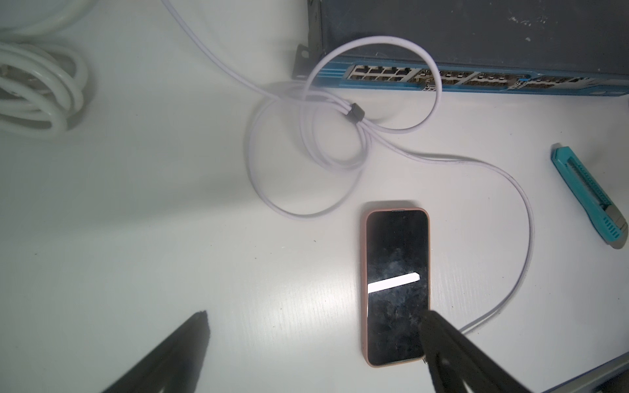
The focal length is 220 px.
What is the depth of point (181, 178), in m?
0.19
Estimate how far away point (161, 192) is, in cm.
18.8
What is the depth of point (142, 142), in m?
0.18
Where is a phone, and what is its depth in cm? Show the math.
Location: (396, 235)
Edge pixels: (395, 209), (395, 363)
Size in pixels = 363 - 209 = 154 px
Real size ≈ 14.8 cm
Depth = focal length × real size / size in pixels = 220 × 14.8 / 154 = 21.1 cm
